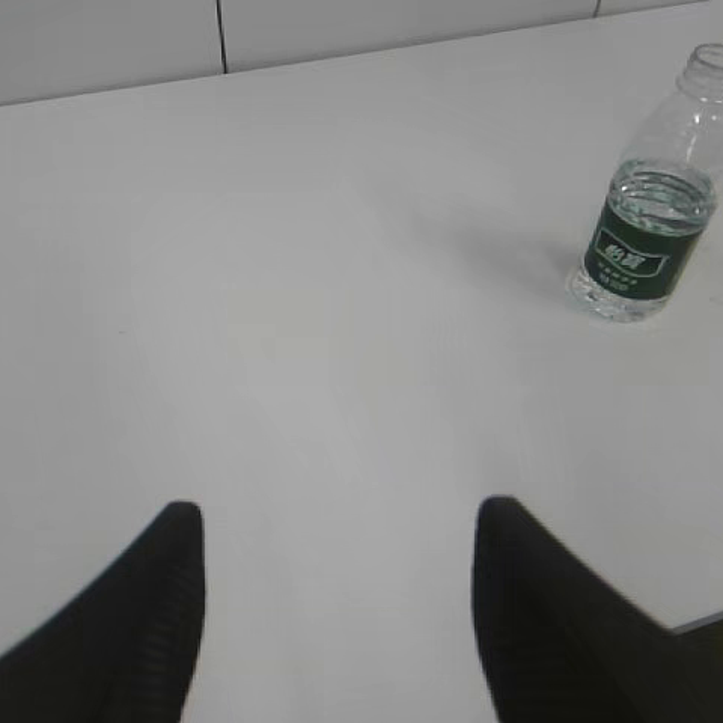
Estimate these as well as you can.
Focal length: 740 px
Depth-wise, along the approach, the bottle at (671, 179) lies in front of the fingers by 294 mm.
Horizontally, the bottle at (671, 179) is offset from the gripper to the right.
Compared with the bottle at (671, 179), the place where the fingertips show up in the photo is lower.
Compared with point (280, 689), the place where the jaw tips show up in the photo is higher.
